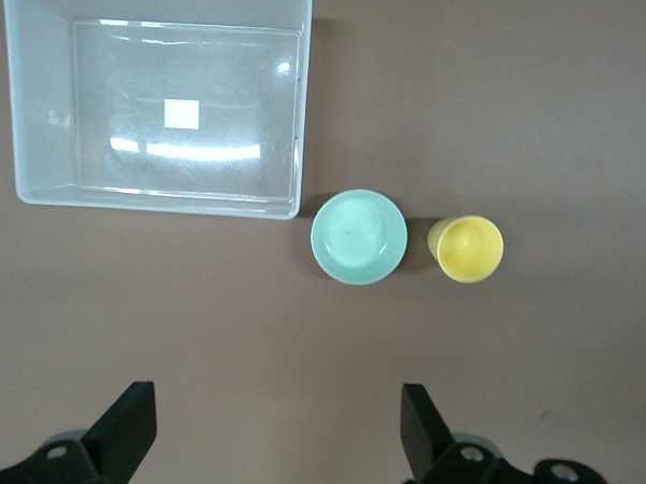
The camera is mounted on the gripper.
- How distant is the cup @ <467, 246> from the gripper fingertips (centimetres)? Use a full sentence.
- Distance from the claw tips to the cup @ <467, 246> is estimated at 44.6 cm.
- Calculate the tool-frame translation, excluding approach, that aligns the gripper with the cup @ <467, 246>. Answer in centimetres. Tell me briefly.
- You'd move 22.3 cm to the right and 3.4 cm up.
